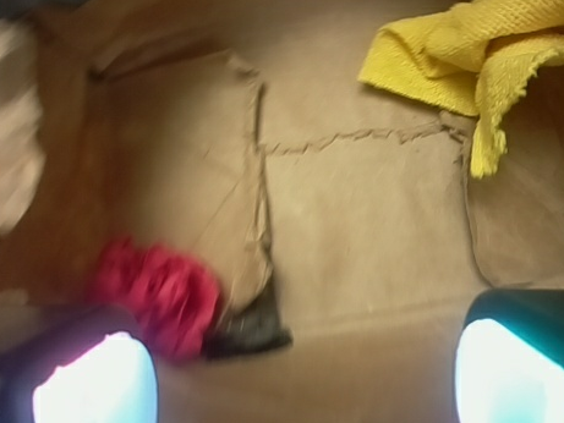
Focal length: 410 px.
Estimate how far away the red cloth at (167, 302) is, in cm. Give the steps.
True span: about 5.7 cm
Opposite edges: (96, 272), (212, 321)
Apparent span = sqrt((212 - 96)^2 + (321 - 272)^2) = 126 px
Distance from the camera = focal length * true span / apparent span = 410 * 5.7 / 126 = 18.5 cm
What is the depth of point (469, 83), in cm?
20.7
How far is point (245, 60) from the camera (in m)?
0.24
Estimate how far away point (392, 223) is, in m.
0.21
